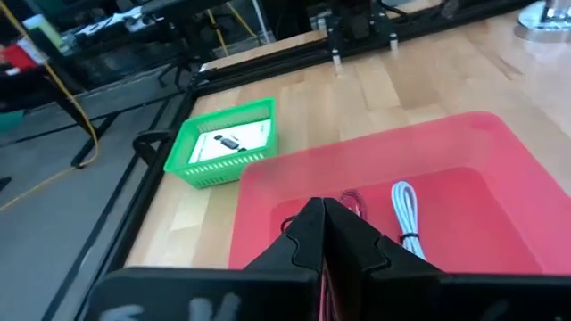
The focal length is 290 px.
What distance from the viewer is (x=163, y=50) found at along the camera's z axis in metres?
3.15

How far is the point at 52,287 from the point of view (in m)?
1.53

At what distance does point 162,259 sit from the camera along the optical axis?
0.35m

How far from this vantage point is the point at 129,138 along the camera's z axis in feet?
7.95

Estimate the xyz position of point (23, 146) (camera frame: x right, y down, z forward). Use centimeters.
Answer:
(-278.5, -17.6, 301.0)

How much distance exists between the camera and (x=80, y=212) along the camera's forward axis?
1.91 metres

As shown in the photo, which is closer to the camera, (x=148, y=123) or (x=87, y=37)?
(x=87, y=37)

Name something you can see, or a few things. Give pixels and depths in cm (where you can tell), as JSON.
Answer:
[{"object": "red bin", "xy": [384, 146], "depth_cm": 29.7}, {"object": "grey cable", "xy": [406, 209]}]

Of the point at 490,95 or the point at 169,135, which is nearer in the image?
the point at 490,95

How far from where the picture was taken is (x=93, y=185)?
209.7cm

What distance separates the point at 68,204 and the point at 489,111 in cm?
248.6

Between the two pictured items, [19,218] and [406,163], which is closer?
[406,163]

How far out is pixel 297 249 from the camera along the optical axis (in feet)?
0.22

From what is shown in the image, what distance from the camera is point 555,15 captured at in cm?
41.6

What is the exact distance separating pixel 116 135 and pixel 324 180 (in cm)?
270.3

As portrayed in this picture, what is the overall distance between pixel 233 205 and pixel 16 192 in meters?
2.97

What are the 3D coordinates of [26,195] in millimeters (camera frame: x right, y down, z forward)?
(-2101, 260, 2294)

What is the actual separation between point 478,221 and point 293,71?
43.0 cm
